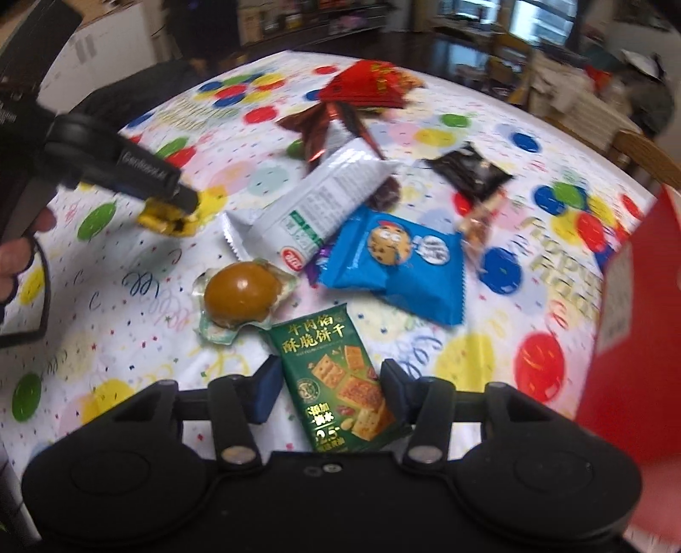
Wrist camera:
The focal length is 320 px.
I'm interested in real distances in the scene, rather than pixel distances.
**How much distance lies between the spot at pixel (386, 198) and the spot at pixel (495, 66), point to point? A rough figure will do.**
about 305 centimetres

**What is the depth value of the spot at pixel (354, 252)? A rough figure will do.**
about 18 centimetres

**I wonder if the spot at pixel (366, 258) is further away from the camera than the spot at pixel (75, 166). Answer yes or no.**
yes

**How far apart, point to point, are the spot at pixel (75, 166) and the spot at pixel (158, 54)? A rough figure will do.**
about 245 centimetres

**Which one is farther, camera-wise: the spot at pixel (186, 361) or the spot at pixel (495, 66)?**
the spot at pixel (495, 66)

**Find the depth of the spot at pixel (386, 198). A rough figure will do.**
about 22 centimetres

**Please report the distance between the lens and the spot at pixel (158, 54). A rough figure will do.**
about 153 centimetres

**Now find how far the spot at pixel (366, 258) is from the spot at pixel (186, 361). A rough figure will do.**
about 12 centimetres

